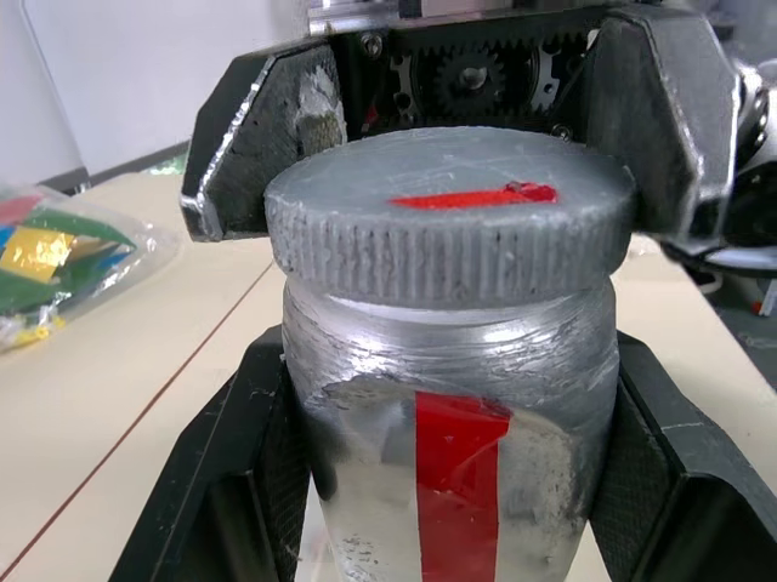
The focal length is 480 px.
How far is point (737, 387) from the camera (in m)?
0.280
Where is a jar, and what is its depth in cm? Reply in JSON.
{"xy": [451, 412], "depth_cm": 5.9}
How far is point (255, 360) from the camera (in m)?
0.074
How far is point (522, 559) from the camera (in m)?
0.072
